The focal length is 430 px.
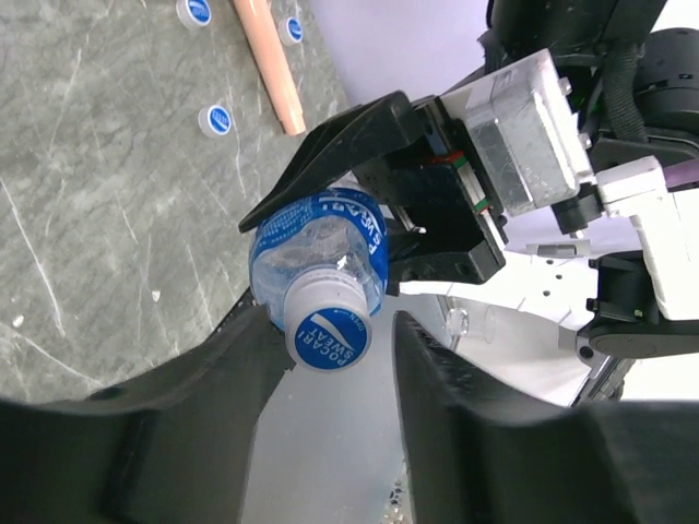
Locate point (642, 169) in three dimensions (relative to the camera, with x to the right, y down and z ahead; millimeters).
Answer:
(99, -32, 142)

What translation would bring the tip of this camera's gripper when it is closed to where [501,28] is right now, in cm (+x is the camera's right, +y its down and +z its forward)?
(8.0, -13.2, 5.6)

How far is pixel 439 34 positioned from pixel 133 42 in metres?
0.394

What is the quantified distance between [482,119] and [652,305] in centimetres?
35.9

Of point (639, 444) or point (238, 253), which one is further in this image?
point (238, 253)

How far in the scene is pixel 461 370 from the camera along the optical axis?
9.0cm

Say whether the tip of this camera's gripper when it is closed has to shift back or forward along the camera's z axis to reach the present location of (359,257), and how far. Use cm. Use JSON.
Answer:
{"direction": "forward", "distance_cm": 3.1}

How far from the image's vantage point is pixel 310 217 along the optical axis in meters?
0.183

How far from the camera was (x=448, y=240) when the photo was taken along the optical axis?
0.211 m

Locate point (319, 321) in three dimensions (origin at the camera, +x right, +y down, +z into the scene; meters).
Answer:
(-0.009, 0.019, 0.141)

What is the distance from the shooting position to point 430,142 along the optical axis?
0.629 feet

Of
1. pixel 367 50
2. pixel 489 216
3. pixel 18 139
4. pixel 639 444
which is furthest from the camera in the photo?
pixel 367 50

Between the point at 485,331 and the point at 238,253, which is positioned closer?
the point at 238,253

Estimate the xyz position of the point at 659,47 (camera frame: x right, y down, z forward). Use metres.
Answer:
(0.168, -0.117, 0.229)

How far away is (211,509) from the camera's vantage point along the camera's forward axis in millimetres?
87

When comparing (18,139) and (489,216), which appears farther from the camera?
(18,139)

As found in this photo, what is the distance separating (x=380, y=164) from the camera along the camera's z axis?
22.3 cm

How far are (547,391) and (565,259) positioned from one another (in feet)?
2.471

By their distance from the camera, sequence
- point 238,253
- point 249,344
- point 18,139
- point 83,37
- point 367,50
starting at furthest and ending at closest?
point 367,50, point 238,253, point 83,37, point 18,139, point 249,344

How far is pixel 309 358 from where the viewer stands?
0.477ft

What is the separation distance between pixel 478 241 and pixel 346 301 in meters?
0.088

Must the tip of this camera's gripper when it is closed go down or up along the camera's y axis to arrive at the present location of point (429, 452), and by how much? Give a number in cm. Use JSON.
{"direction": "down", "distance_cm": 1.7}

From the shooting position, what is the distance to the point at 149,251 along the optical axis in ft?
1.255

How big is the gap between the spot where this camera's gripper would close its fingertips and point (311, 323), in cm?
1.1

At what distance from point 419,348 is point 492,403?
34 millimetres

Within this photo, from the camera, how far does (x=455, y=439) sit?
6.0cm

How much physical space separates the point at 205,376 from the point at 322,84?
58.4 cm
